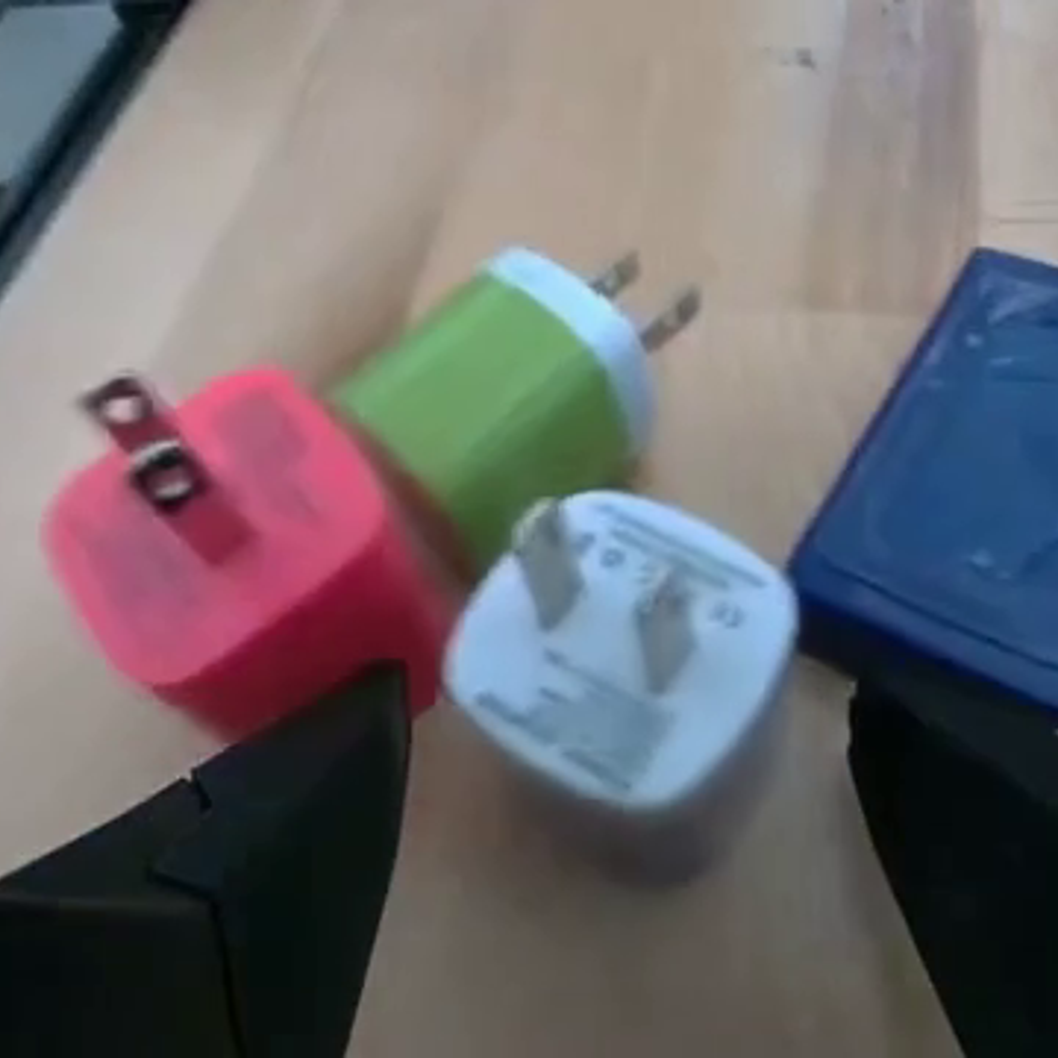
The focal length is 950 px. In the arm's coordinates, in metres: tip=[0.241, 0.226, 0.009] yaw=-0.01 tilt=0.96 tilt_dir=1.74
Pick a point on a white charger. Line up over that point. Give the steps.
White charger: at (624, 683)
Where the gripper would land: (627, 693)
Error right in the picture ≈ 0.002 m
Error up in the picture ≈ -0.005 m
Picture right, in the arm's axes = (cos(yaw), sin(yaw)) = (cos(-0.01), sin(-0.01)) = (1.000, -0.010)
Picture up, in the arm's axes = (-sin(yaw), cos(yaw)) = (0.010, 1.000)
Move = error right × picture right + error up × picture up = 0.002 × (1.000, -0.010) + (-0.005) × (0.010, 1.000) = (0.002, -0.005) m
Goal = tip + move = (0.241, 0.226) + (0.002, -0.005) = (0.243, 0.221) m
Distance to move = √(0.002² + (-0.005)²) = 0.005 m
Lined up to begin with (within 0.02 m)? 0.005 < 0.02, so yes
